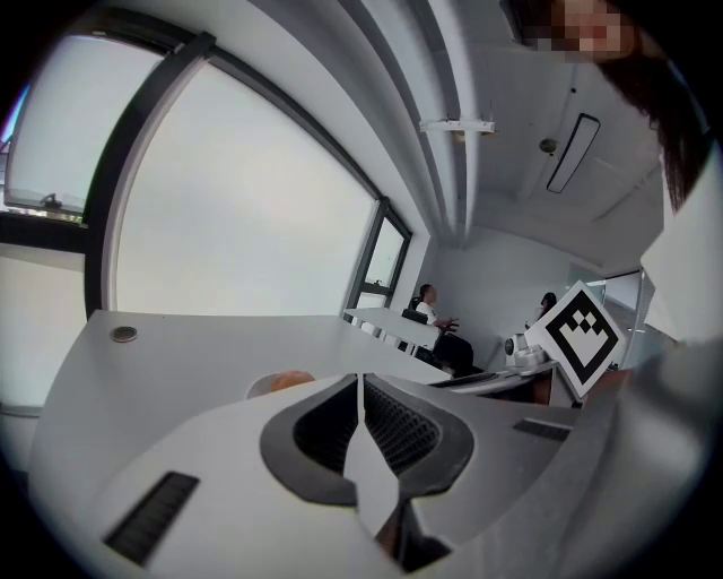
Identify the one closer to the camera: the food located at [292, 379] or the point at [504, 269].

The food located at [292, 379]

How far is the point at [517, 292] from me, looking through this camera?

2.15 m

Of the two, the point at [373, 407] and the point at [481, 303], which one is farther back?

The point at [481, 303]

